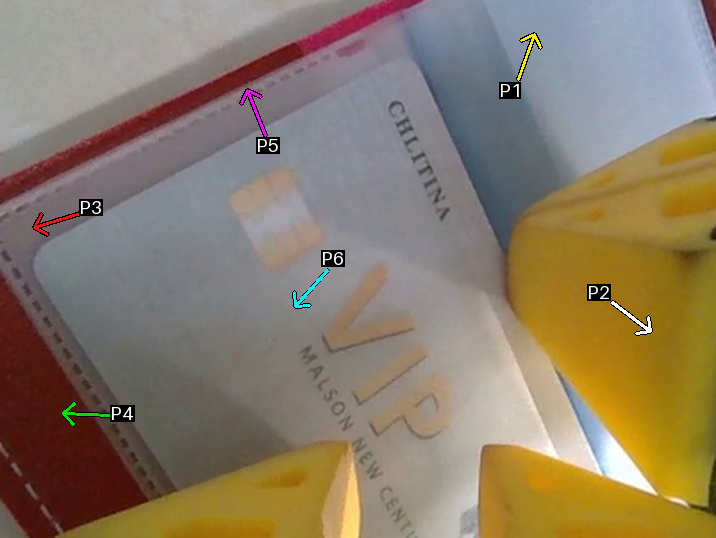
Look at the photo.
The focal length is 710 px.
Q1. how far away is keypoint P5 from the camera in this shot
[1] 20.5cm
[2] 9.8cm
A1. 2

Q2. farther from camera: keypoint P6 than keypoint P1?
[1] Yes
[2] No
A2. 2

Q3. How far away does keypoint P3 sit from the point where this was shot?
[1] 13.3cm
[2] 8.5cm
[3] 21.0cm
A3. 2

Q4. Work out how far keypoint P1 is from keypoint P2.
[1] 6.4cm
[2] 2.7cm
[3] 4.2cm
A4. 1

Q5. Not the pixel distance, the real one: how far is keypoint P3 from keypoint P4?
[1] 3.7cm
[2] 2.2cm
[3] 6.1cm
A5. 2

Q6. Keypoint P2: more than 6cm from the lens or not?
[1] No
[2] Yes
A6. 2

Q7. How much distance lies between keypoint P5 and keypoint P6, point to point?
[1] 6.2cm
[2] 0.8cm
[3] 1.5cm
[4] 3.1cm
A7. 4

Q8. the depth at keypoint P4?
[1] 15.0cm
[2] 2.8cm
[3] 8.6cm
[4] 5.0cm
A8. 3

